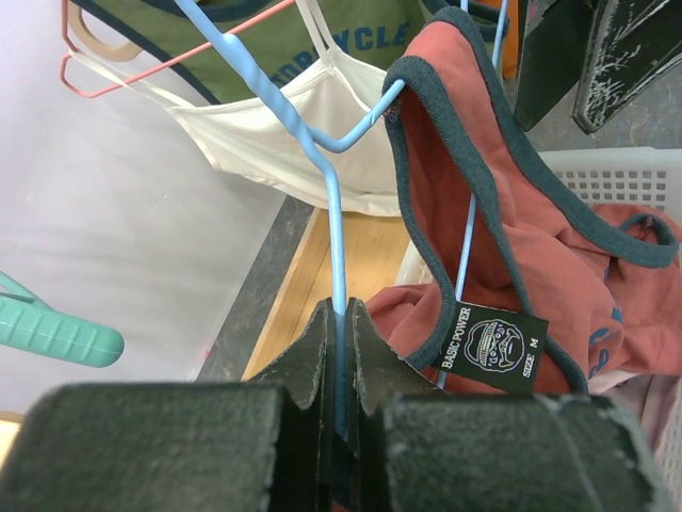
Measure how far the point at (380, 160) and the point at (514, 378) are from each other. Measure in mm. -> Approx. 322 mm
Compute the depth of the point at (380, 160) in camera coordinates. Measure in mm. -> Approx. 455 mm
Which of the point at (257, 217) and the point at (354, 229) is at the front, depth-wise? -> The point at (354, 229)
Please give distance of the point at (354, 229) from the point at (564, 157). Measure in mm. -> Approx. 331 mm
